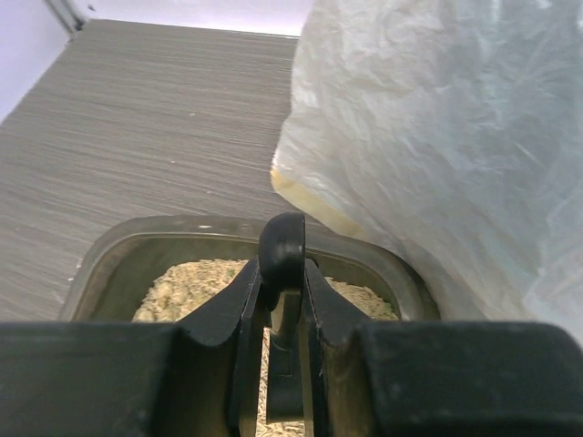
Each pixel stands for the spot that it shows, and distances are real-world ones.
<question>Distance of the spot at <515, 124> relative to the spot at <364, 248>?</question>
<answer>12 cm</answer>
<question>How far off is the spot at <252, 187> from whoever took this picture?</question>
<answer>37 cm</answer>
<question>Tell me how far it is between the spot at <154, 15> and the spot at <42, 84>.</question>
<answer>19 cm</answer>
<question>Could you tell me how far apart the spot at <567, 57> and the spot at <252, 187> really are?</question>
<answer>31 cm</answer>
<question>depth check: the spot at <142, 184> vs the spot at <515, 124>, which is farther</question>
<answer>the spot at <142, 184></answer>
